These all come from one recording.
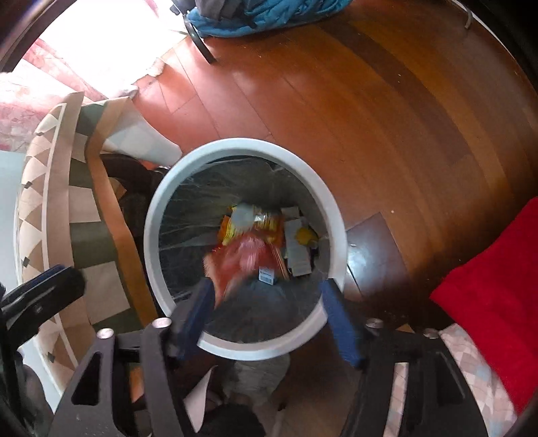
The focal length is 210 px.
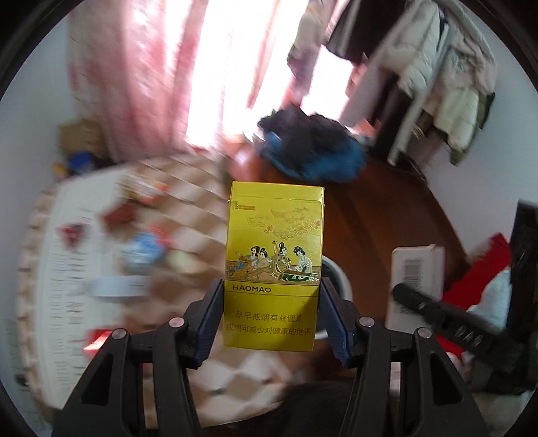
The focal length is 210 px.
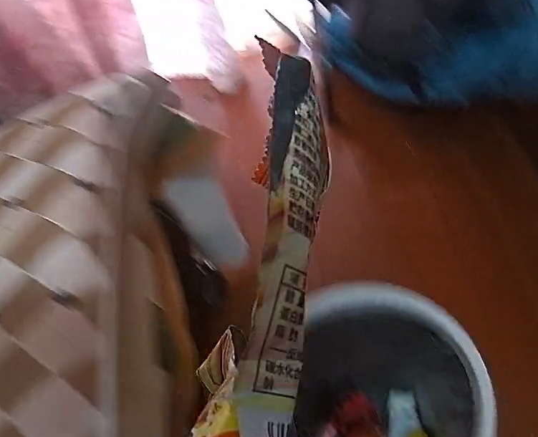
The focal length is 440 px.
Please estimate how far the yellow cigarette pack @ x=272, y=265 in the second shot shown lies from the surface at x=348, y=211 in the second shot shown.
~1.099 metres
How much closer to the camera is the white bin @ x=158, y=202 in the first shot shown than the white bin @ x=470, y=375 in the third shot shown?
0.126 metres
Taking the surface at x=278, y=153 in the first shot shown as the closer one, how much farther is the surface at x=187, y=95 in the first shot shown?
~0.373 metres
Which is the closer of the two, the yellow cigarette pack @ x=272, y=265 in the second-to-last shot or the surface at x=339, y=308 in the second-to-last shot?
the surface at x=339, y=308 in the second-to-last shot
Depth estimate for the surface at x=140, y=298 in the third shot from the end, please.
~0.271 metres
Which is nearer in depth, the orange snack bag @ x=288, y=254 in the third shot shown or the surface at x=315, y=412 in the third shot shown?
the orange snack bag @ x=288, y=254 in the third shot shown
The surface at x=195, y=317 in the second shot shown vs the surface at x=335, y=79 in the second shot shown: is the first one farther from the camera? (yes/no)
no
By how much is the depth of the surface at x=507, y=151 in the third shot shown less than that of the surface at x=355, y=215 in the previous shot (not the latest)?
0.282 metres
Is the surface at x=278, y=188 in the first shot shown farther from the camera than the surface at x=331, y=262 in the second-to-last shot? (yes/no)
no
